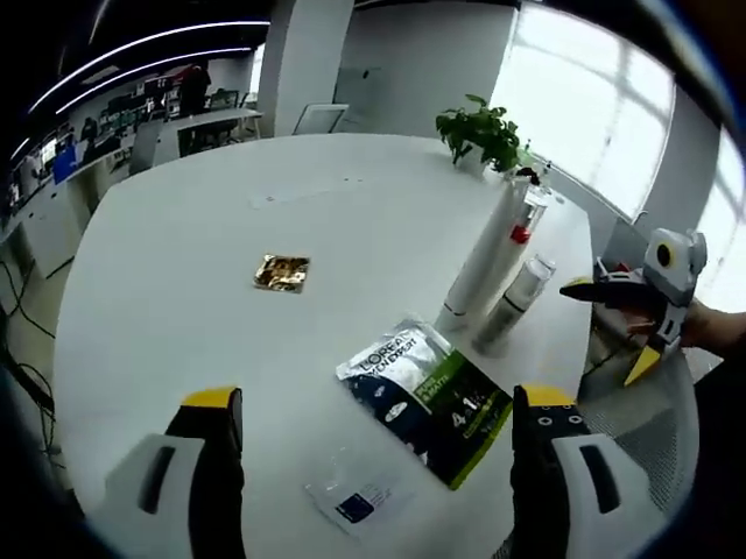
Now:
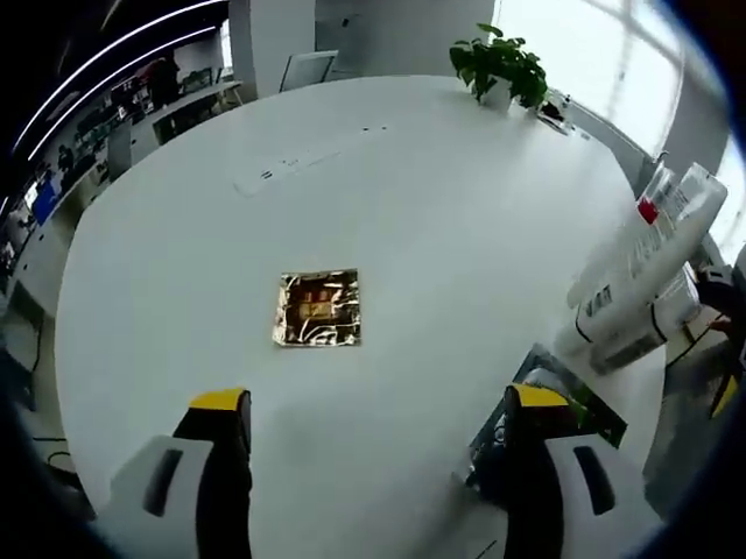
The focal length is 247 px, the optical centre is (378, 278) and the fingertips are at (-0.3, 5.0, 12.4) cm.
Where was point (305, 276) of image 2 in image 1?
[279, 257]
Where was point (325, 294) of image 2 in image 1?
[287, 265]
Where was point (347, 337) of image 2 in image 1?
[295, 288]
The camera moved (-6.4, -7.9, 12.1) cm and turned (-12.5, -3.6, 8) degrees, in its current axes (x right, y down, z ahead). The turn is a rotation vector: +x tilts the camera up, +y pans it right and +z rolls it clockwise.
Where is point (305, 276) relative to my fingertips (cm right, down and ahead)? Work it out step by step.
In image 1: (279, 257)
Lens distortion: small
Corrected for the turn = (279, 257) rotated by (12.5, 3.6, -8) degrees = (288, 216)
Shift in y = 216 - 276 = -60 px
Pixels from centre = 216 - 278 = -62 px
Depth = (focal length * move down - pixels from centre * move ahead) / shift = (247 * (-7.9) - (-62) * 12.1) / (-60) = (-1951.3 - (-750.2)) / (-60) = -1201.1 / (-60) = 20.0 cm
Right of the camera: about -6.1 cm
Down from the camera: about -0.2 cm
Offset = (right, down, depth) - fingertips = (-6.1, -0.2, 20.0) - (-0.3, 5.0, 12.4) = (-5.8, -5.2, 7.6) cm
Between the fingers? no
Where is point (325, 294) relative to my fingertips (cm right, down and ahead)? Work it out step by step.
In image 1: (287, 265)
Lens distortion: small
Corrected for the turn = (287, 265) rotated by (12.5, 3.6, -8) degrees = (297, 223)
Shift in y = 223 - 294 = -71 px
Pixels from centre = 223 - 278 = -55 px
Depth = (focal length * move down - pixels from centre * move ahead) / shift = (247 * (-7.9) - (-55) * 12.1) / (-71) = (-1951.3 - (-665.5)) / (-71) = -1285.8 / (-71) = 18.1 cm
Right of the camera = (x - centre x) * depth / focal length = (325 - 378) * 18.1 / 247 = -3.9 cm
Down from the camera = (y - centre y) * depth / focal length = (294 - 278) * 18.1 / 247 = 1.2 cm
Offset = (right, down, depth) - fingertips = (-3.9, 1.2, 18.1) - (-0.3, 5.0, 12.4) = (-3.6, -3.8, 5.7) cm
Between the fingers? no
